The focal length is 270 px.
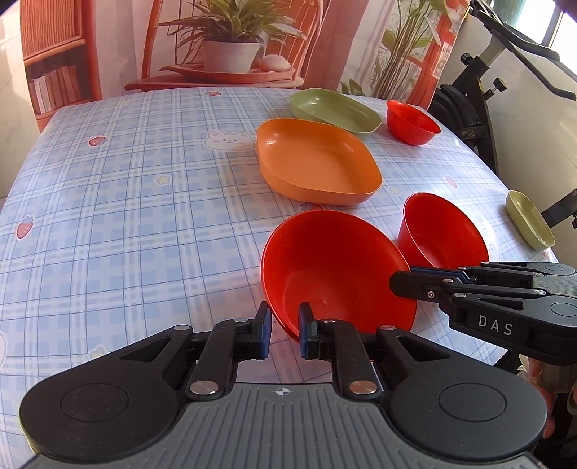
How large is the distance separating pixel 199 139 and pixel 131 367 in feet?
1.049

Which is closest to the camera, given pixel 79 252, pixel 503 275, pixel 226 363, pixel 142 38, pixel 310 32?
pixel 226 363

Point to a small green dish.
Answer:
(528, 224)

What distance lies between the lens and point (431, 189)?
36.8 cm

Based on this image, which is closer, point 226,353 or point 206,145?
point 226,353

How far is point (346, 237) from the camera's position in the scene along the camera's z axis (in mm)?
208

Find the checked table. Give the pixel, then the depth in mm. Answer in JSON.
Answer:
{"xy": [126, 216], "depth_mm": 229}

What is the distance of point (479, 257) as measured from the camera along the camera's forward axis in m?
0.238

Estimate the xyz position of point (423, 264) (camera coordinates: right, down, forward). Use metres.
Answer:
(0.123, 0.018, 0.214)

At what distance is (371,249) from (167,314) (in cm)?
16.5

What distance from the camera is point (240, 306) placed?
8.03 inches

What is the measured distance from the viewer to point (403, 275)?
0.174 meters

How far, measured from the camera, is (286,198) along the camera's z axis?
284 mm

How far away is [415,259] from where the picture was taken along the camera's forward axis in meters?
0.221

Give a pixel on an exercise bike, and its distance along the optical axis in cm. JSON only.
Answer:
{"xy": [468, 108], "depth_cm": 72.0}

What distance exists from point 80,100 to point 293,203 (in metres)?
0.603

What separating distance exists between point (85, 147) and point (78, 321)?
0.819ft

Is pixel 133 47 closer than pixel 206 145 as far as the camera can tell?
No

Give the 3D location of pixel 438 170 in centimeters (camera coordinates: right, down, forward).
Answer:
(27.8, -13.1, 41.2)

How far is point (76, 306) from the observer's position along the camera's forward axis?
16.7 cm
